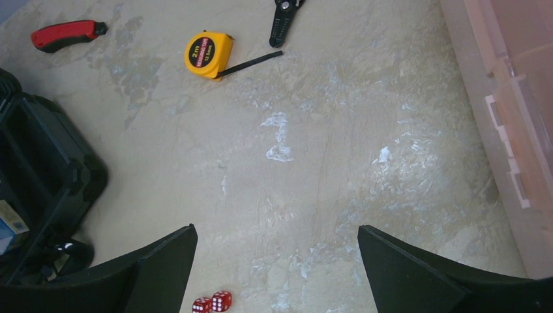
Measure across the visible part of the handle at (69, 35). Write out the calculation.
True size ≈ 3.4 cm
Endpoints: (66, 23), (72, 44)
Size in pixels = sqrt((72 - 66)^2 + (44 - 23)^2) = 22 px
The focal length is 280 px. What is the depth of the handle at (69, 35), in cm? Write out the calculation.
Depth = focal length * true size / size in pixels = 280 * 3.4 / 22 = 43.3 cm
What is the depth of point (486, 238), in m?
0.249
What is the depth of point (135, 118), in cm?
41.3
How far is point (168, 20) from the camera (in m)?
0.407
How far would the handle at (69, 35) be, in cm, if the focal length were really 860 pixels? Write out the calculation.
Depth = focal length * true size / size in pixels = 860 * 3.4 / 22 = 132.9 cm
